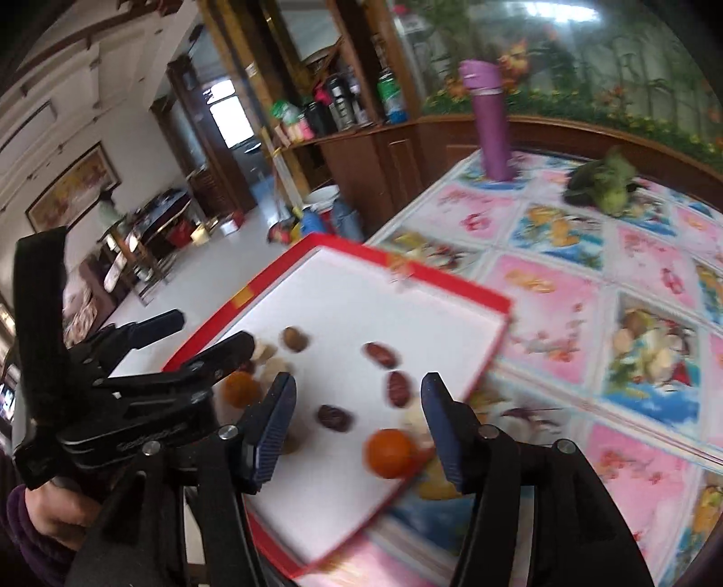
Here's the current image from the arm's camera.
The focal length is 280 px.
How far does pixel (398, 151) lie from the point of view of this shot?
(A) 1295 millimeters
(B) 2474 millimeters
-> (A)
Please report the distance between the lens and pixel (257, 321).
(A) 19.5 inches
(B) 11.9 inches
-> (B)
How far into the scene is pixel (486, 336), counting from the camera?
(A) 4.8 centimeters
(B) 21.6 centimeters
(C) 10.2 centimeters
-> (B)
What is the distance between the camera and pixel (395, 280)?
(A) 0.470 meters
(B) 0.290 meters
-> (B)
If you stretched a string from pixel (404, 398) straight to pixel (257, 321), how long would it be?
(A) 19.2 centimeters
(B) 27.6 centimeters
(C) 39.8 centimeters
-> (A)
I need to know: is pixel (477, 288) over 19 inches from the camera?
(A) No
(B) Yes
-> (A)
